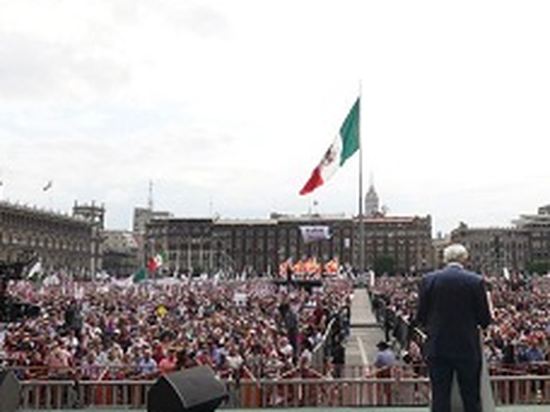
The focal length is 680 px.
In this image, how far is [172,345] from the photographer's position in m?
18.3

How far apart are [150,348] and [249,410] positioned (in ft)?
32.2

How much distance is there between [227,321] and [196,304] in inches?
451

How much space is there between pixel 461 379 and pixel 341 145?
1680 centimetres

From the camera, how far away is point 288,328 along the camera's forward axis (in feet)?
79.2

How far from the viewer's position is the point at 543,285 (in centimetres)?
6280

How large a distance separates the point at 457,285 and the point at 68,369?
31.0 feet

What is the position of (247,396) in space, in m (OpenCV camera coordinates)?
(-0.31, 2.66, 10.43)

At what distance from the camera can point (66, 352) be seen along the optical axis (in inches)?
673

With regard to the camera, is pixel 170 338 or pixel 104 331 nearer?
pixel 170 338

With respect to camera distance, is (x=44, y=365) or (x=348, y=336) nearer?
(x=44, y=365)

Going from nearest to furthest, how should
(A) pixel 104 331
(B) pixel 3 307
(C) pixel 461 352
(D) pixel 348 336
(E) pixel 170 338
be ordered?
(C) pixel 461 352
(B) pixel 3 307
(E) pixel 170 338
(A) pixel 104 331
(D) pixel 348 336

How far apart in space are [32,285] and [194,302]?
24.8 m

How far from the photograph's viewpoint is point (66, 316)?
94.5 feet

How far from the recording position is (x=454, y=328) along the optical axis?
5.51 metres

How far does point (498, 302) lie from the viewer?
35.8 metres

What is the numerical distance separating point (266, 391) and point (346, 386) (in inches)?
99.2

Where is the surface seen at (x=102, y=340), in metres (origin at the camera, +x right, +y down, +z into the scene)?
(-4.92, 3.84, 21.88)

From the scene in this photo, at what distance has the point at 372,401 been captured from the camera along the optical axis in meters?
9.65

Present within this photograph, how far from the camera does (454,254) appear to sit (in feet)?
18.7

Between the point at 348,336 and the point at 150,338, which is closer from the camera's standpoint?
the point at 150,338

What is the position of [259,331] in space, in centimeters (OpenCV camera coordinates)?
(-30, 366, 2164)

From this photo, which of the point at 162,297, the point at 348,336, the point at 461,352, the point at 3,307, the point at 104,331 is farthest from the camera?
the point at 162,297
